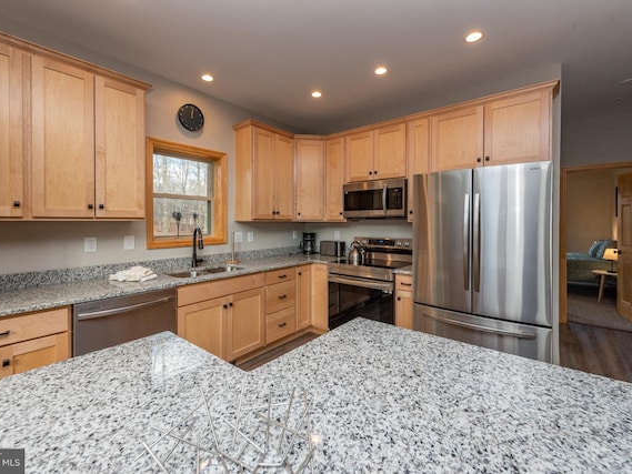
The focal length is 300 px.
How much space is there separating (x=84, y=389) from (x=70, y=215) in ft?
5.48

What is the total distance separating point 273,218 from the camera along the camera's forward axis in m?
3.54

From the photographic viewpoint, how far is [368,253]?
12.4 feet

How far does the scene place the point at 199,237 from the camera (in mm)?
2969

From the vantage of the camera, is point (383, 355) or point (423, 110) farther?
point (423, 110)

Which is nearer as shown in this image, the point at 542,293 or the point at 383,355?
the point at 383,355

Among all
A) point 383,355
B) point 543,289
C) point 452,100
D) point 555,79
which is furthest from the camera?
point 452,100

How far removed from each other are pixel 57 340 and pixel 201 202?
74.1 inches

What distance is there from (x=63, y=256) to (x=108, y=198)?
23.0 inches

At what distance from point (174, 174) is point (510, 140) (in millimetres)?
3102

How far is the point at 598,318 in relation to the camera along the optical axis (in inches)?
170

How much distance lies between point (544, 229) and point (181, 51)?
3.04 metres

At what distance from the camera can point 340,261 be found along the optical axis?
3.56m

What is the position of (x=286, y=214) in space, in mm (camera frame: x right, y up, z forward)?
(-380, 273, 3698)

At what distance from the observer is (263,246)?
12.5 ft

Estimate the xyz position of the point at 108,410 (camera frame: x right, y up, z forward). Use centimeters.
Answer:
(-48, -40, 67)

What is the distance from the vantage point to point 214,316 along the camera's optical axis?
2.55 metres

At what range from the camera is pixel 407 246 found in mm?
3519

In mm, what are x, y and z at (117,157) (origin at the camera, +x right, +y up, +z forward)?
(-1471, 590, 2153)

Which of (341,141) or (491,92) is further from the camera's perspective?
(341,141)

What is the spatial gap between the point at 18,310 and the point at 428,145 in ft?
11.0

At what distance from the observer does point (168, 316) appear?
2189 millimetres

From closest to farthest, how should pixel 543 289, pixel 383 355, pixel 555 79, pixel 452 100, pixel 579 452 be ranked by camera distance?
1. pixel 579 452
2. pixel 383 355
3. pixel 543 289
4. pixel 555 79
5. pixel 452 100
